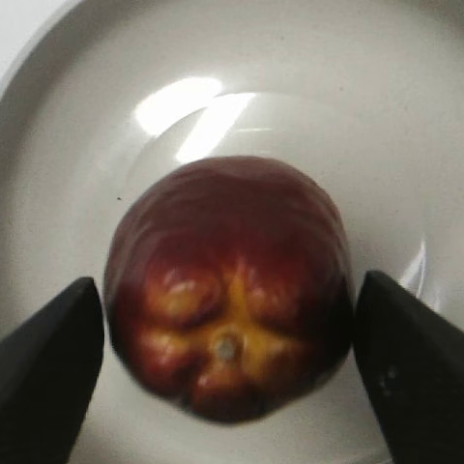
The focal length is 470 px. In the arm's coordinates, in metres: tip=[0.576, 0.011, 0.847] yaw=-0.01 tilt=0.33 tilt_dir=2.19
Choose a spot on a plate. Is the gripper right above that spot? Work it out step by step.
Plate: pixel (403, 101)
Where the gripper would land: (230, 313)
Gap right in the picture ≈ 0.048 m
Gap up in the picture ≈ 0.056 m
Picture right, in the arm's axes = (cos(yaw), sin(yaw)) = (cos(-0.01), sin(-0.01)) = (1.000, -0.010)
Picture up, in the arm's axes = (-sin(yaw), cos(yaw)) = (0.010, 1.000)
Move = gap right * picture right + gap up * picture up = 0.048 * (1.000, -0.010) + 0.056 * (0.010, 1.000) = (0.049, 0.056) m
Goal = tip + move = (0.576, 0.011) + (0.049, 0.056) = (0.625, 0.067) m
Length of the move = sqrt(0.049^2 + 0.056^2) = 0.074 m
Lined up (within 0.02 m)? 0.074 >= 0.02, so no
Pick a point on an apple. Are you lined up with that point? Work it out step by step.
Apple: pixel (227, 280)
Where the gripper would land: (230, 313)
Gap right in the picture ≈ 0.003 m
Gap up in the picture ≈ 0.016 m
Picture right, in the arm's axes = (cos(yaw), sin(yaw)) = (cos(-0.01), sin(-0.01)) = (1.000, -0.010)
Picture up, in the arm's axes = (-sin(yaw), cos(yaw)) = (0.010, 1.000)
Move = gap right * picture right + gap up * picture up = 0.003 * (1.000, -0.010) + 0.016 * (0.010, 1.000) = (0.003, 0.016) m
Goal = tip + move = (0.576, 0.011) + (0.003, 0.016) = (0.579, 0.027) m
Length of the move = sqrt(0.003^2 + 0.016^2) = 0.016 m
Lined up (within 0.02 m)? 0.016 < 0.02, so yes
